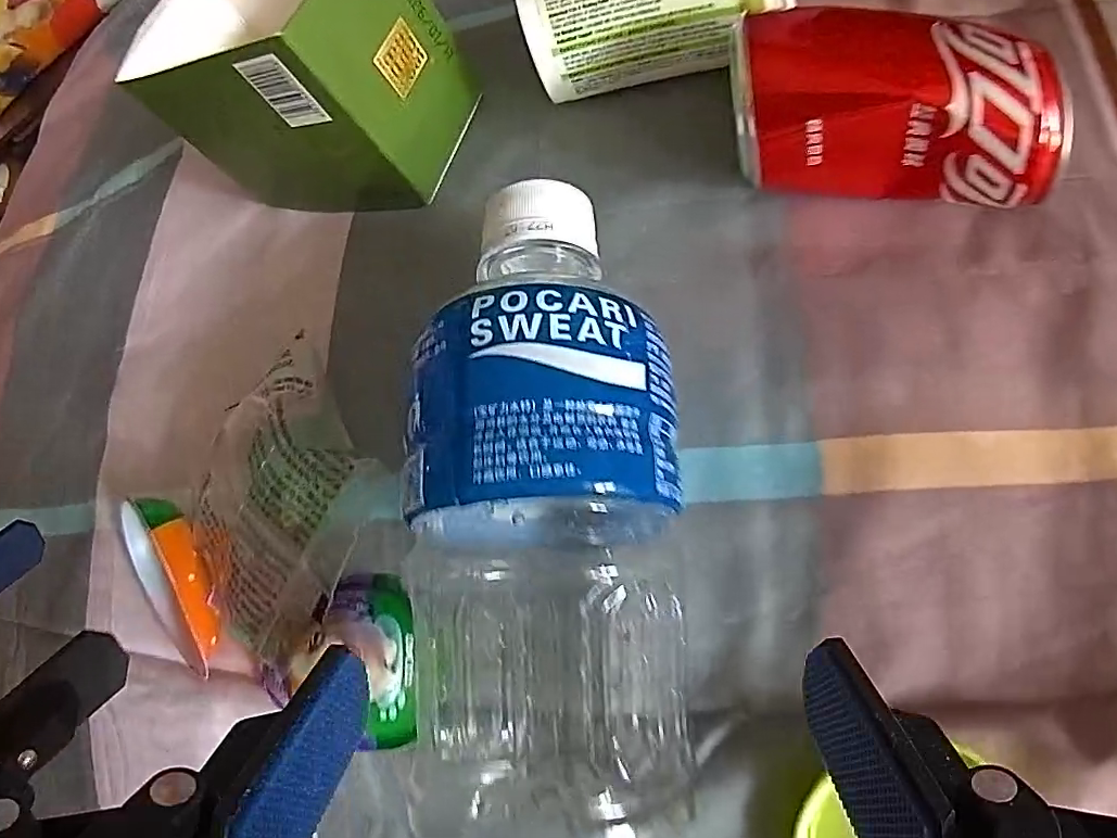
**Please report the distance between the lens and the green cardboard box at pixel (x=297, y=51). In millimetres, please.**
about 143 mm

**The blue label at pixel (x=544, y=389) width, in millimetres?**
about 56 mm

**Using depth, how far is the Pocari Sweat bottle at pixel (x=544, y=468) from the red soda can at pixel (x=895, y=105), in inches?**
about 5.1 in

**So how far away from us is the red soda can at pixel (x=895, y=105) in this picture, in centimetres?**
about 14.0 cm

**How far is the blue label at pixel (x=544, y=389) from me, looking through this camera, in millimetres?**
about 128 mm

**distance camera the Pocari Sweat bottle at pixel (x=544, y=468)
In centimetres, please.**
about 12.4 cm

